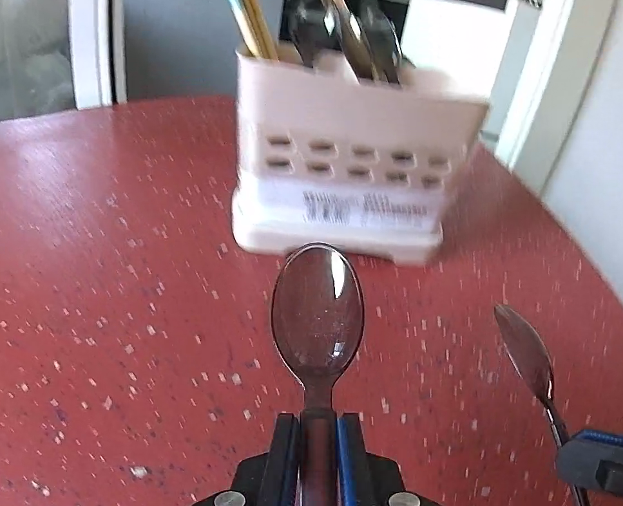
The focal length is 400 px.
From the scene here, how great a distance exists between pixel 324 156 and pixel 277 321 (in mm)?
132

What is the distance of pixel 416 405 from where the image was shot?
0.20m

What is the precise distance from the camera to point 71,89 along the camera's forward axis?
2.012ft

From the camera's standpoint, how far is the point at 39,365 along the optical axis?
0.605ft

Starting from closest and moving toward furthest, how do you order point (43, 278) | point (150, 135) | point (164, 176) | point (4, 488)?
point (4, 488), point (43, 278), point (164, 176), point (150, 135)

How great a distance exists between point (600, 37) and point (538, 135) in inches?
7.60

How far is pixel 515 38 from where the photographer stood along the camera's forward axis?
542mm

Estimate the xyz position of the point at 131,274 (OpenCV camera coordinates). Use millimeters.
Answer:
(-121, 11, 249)

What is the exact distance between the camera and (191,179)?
353mm

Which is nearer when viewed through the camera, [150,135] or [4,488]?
[4,488]

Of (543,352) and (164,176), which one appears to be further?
(164,176)

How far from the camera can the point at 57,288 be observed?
0.761 ft

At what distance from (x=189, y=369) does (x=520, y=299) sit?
24.5 centimetres

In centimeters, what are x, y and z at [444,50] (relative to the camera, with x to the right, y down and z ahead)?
(32.1, -52.0, 86.5)

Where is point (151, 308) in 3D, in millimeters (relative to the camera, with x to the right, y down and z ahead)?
(-98, 31, 229)

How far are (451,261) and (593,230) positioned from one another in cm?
48.8

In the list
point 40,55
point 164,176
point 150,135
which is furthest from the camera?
point 40,55

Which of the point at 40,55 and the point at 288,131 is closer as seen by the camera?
the point at 288,131

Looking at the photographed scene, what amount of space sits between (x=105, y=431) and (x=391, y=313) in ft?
0.60

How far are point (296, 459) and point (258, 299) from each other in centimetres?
15.9

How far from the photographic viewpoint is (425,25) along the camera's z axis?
104.6 cm

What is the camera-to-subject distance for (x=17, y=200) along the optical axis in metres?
0.31

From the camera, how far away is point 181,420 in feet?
0.57
